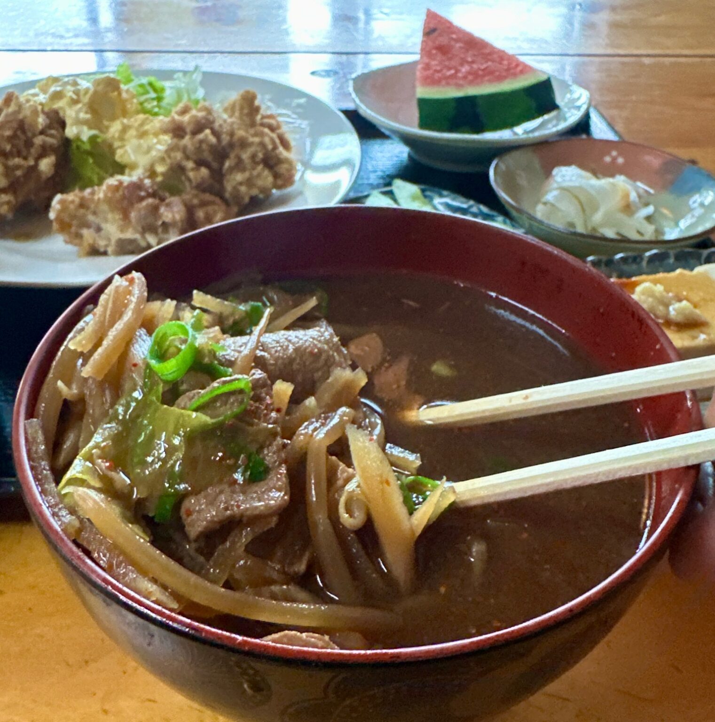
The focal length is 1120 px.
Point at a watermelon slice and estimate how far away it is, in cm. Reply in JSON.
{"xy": [475, 82], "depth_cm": 52.8}
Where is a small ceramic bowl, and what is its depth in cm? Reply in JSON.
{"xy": [454, 149], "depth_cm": 48.1}
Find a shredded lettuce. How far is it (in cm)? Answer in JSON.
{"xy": [162, 90], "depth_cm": 51.2}
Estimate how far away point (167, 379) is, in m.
0.300
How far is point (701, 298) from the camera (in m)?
0.392
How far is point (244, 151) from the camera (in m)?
0.450
